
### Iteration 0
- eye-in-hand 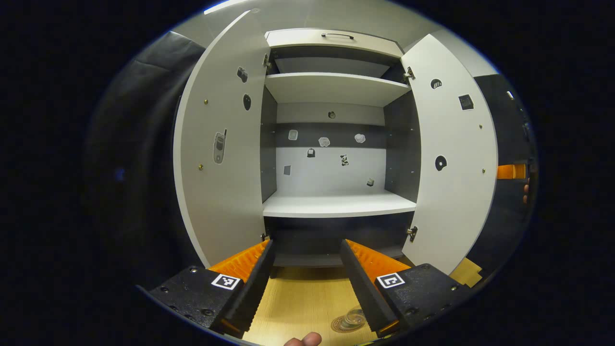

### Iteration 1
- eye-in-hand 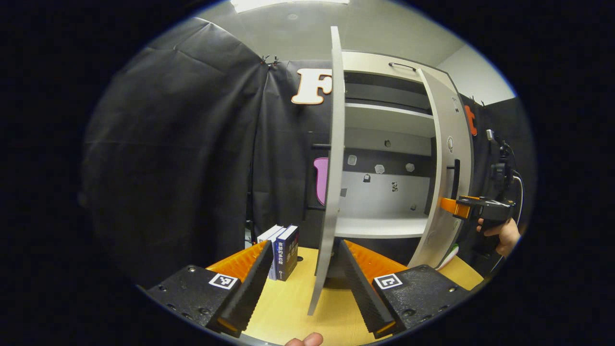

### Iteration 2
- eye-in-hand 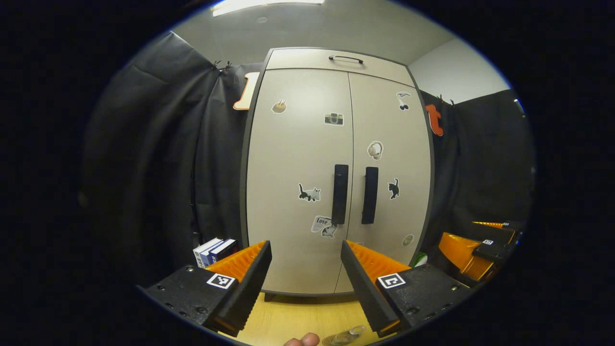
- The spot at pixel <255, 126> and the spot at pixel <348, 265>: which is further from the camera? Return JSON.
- {"result": "spot at pixel <255, 126>"}
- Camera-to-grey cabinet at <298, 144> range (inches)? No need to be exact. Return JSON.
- {"result_in": 14}
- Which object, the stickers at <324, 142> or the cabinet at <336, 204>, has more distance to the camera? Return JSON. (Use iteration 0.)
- {"result": "stickers"}
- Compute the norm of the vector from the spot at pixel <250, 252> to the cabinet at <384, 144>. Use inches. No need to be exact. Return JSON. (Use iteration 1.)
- {"result_in": 28}
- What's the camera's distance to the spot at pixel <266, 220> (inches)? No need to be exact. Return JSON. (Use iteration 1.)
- {"result_in": 32}
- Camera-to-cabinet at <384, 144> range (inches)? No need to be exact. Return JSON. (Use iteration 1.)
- {"result_in": 25}
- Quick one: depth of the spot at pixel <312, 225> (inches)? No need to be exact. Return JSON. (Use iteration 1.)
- {"result_in": 32}
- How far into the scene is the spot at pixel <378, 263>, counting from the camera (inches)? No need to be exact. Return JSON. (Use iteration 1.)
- {"result_in": 4}
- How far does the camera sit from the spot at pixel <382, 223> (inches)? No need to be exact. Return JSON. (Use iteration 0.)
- {"result_in": 24}
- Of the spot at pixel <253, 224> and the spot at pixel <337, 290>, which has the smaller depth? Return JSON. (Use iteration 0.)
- {"result": "spot at pixel <253, 224>"}
